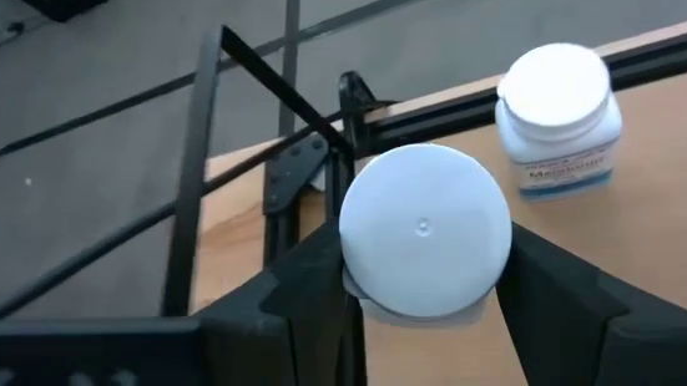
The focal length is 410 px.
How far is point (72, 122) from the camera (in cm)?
202.5
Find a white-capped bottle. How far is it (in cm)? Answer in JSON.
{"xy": [559, 116], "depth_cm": 15.3}
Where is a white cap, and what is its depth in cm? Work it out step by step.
Position in the image: (425, 230)
Edge pixels: (412, 144), (439, 317)
Apparent size = √((439 − 412)² + (317 − 144)²) = 175 px
Actual size ≈ 3.9 cm
Distance from the camera = focal length × actual size / apparent size = 410 × 3.9 / 175 = 9.1 cm
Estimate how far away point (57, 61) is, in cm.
235.7
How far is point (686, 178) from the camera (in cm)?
20.2
